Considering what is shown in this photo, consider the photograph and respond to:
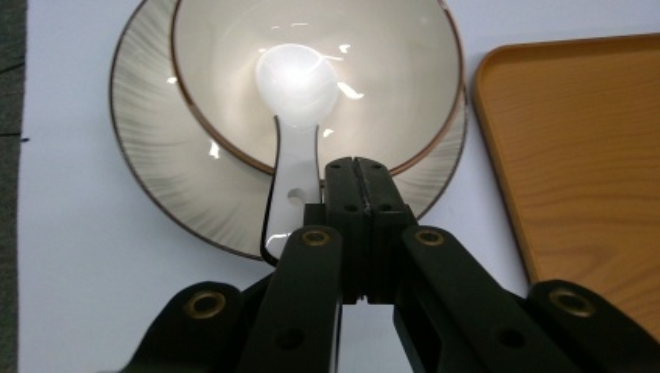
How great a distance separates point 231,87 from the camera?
0.164 m

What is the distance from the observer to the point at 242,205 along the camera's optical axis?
0.170 meters

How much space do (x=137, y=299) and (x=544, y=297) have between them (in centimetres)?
16.5

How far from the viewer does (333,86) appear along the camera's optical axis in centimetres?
18.7

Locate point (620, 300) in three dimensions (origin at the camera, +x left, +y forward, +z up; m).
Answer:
(-0.170, 0.197, -0.067)

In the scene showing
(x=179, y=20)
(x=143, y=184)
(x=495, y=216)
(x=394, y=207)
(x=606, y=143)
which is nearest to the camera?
(x=394, y=207)

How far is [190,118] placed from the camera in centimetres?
18.1

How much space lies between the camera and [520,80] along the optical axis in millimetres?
225

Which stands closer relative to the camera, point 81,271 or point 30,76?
point 81,271

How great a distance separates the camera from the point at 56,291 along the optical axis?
15.6 centimetres

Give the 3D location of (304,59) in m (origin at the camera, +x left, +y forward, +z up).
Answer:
(0.014, 0.181, 0.068)

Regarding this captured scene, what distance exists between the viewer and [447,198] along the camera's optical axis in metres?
0.198

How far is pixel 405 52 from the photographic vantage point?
16.1 cm

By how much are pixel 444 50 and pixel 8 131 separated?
112.2cm

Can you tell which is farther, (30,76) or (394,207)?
(30,76)

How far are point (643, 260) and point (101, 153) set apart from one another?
32.3 cm

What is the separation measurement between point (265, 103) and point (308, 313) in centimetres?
14.2
